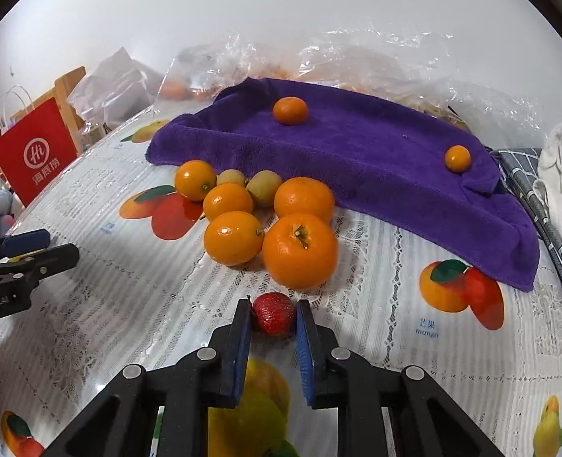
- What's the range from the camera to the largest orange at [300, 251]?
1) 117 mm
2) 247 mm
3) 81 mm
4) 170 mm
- 1
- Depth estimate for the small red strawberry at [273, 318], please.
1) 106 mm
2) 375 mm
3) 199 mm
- 1
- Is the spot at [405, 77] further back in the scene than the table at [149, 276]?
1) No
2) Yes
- 2
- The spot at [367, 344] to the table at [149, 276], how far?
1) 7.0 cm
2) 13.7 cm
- 2
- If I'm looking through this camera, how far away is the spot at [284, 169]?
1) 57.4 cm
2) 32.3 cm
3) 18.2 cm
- 3
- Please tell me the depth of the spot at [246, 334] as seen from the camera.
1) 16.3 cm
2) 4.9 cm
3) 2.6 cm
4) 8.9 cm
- 4
